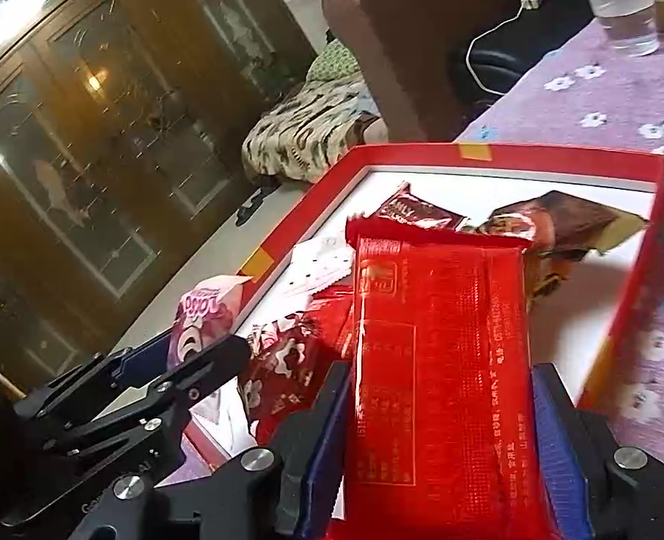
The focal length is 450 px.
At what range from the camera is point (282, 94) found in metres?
3.10

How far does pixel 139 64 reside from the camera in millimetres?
2547

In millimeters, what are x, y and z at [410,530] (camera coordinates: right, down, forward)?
(16, 63, 95)

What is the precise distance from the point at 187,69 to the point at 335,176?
111.70 inches

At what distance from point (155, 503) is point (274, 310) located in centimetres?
25.9

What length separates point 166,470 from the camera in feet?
0.48

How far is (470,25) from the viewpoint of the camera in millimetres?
1267

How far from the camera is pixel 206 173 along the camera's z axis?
9.721ft

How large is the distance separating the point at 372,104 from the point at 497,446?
1.66 m

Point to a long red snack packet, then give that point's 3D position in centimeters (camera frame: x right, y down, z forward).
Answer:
(443, 383), at (2.8, 2.9, 11.0)

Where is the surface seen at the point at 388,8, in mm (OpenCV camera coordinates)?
(125, -748, 1135)

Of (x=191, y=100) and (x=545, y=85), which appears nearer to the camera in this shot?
(x=545, y=85)

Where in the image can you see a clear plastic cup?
(623, 6)

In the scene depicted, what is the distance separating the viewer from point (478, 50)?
1160mm

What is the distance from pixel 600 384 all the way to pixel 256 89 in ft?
10.52

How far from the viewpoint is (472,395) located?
10.8 cm

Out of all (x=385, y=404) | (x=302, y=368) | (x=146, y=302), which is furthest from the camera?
(x=146, y=302)

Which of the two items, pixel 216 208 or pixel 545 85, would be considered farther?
pixel 216 208

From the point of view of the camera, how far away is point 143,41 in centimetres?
251.6
